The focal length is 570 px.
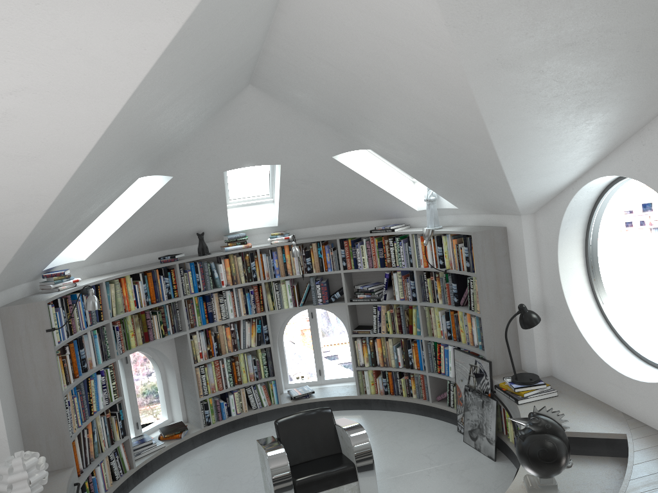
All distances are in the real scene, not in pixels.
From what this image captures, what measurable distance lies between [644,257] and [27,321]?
69.2 feet

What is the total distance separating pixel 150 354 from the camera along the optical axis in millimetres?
6417

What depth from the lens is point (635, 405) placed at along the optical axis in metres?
4.09

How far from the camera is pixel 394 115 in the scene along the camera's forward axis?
373 cm

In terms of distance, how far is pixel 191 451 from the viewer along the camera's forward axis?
20.2 feet

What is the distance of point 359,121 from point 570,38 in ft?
6.40

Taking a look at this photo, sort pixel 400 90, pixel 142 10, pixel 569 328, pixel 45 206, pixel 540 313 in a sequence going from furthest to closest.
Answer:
pixel 540 313, pixel 569 328, pixel 400 90, pixel 45 206, pixel 142 10

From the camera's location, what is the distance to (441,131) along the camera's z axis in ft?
11.8

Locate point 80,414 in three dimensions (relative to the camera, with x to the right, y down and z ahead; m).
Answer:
(-2.13, 1.59, 4.88)

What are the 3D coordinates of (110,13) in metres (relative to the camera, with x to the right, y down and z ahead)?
(-0.69, -0.69, 1.80)

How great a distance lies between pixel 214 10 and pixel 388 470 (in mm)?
4457

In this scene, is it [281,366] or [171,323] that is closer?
[171,323]

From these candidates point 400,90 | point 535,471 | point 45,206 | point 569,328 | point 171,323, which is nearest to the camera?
point 45,206

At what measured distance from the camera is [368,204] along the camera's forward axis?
20.7ft

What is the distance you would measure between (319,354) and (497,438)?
2.53m

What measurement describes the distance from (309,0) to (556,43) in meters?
1.11

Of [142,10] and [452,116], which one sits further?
[452,116]

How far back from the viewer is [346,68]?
10.6 ft

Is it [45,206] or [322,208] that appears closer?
[45,206]

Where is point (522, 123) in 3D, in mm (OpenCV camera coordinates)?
(1092, -597, 3210)

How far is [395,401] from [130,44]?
5388 millimetres

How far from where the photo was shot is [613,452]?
3.97 metres

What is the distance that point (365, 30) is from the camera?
8.54ft
